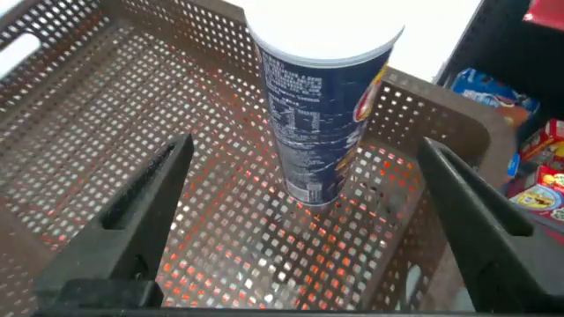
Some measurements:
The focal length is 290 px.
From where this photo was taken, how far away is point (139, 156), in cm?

32.5

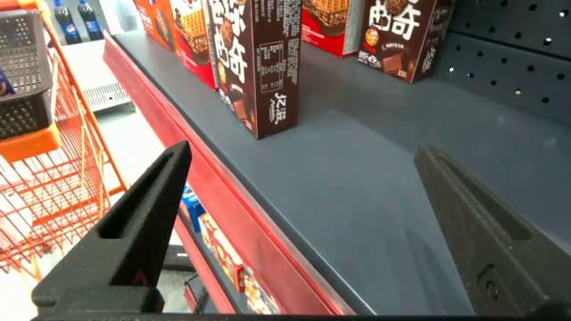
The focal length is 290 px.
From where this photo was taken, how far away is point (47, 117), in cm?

51.1

